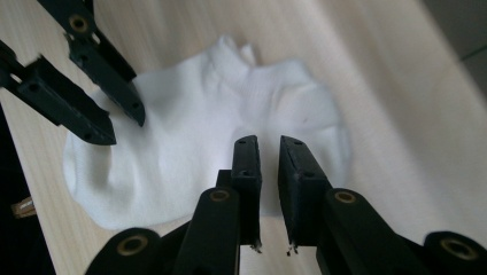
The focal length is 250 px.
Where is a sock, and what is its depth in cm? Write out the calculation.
Pixel: (201, 132)
Opposite edges: (78, 201), (329, 92)
Span in pixels = √((329 − 78)² + (201 − 92)²) = 274 px
Physical span ≈ 14.4 cm
Depth = focal length × physical span / span in pixels = 250 × 14.4 / 274 = 13.1 cm
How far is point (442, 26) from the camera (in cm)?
12.7
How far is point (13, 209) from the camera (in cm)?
24.4
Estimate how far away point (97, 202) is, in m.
0.134
